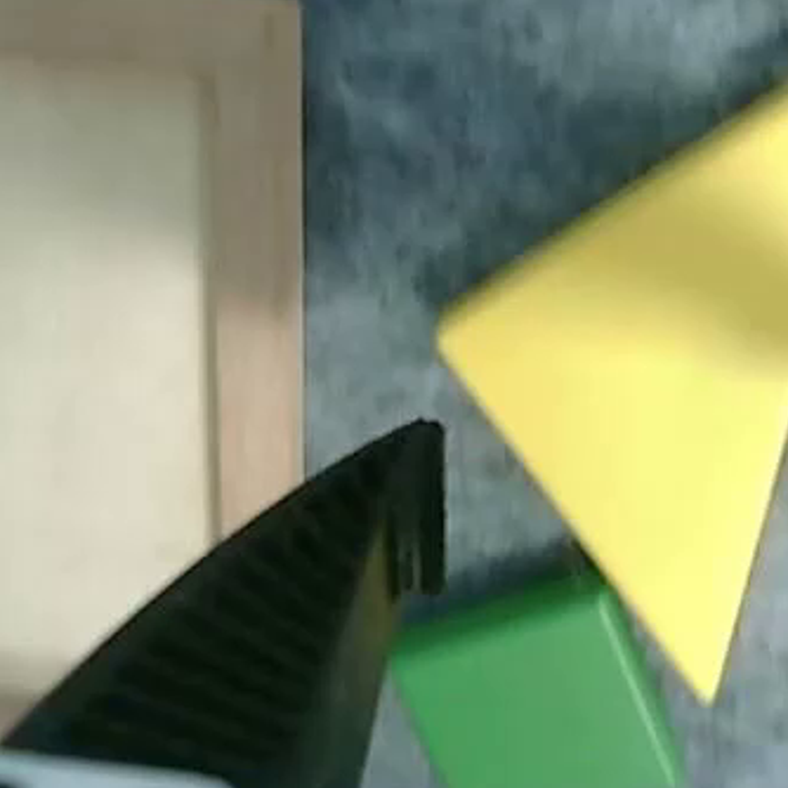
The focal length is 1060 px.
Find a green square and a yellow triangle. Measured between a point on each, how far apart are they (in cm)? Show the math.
Green square: pixel (539, 692), depth ≈ 15.4 cm
Yellow triangle: pixel (675, 312), depth ≈ 13.6 cm
Difference across the image ≈ 5.8 cm
Depth difference = 15.4 - 13.6 = 1.8 cm
Straight-line distance = √(difference across the image² + depth difference²) = √(5.8² + 1.8²) = 6.1 cm
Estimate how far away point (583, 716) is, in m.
0.15
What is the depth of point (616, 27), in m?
0.14
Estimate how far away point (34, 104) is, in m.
0.14
